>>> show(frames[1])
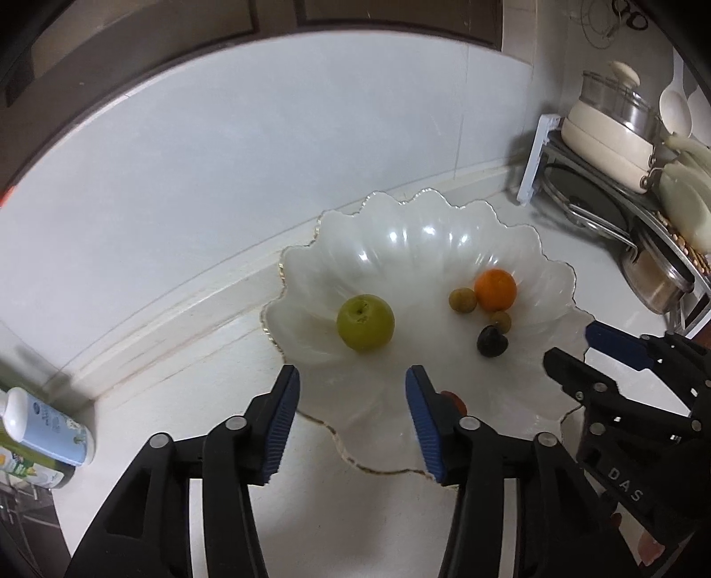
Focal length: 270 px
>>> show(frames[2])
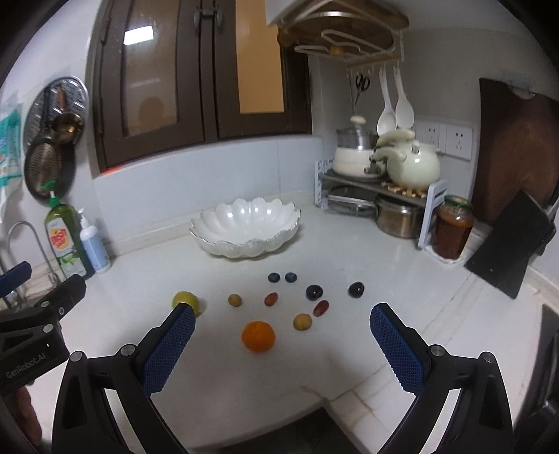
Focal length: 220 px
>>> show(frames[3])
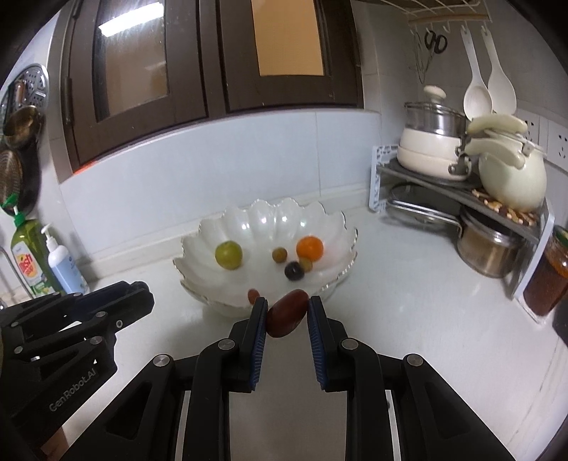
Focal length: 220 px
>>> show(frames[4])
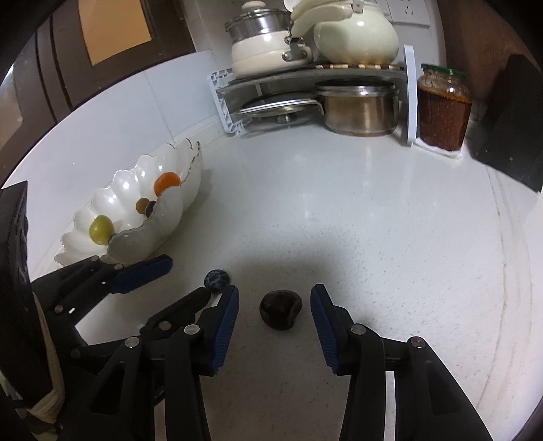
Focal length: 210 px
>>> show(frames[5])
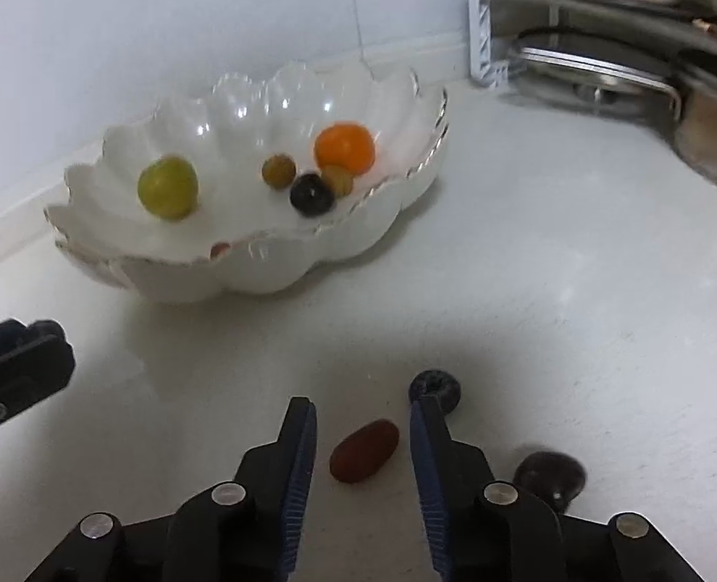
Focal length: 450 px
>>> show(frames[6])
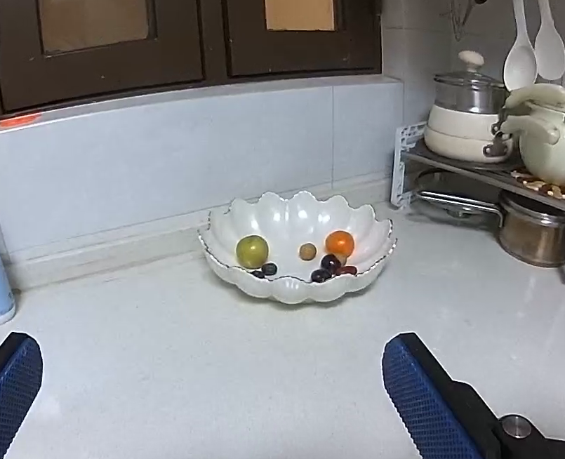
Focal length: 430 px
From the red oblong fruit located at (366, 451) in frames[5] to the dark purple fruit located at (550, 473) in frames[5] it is 7 centimetres.
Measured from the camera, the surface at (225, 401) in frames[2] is 20 centimetres away.
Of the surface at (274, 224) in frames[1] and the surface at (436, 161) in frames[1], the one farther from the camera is the surface at (436, 161) in frames[1].
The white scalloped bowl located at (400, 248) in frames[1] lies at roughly 29 centimetres from the camera.
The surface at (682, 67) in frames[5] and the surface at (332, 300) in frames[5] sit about 35 centimetres from each other.
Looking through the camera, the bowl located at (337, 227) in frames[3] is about 37 centimetres away.
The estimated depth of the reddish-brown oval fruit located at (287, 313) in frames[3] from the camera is 11 centimetres.
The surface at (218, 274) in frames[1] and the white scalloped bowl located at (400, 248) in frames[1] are 19 centimetres apart.
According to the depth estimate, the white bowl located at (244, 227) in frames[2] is 62 centimetres from the camera.
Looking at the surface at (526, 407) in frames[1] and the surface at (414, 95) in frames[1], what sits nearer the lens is the surface at (526, 407) in frames[1].
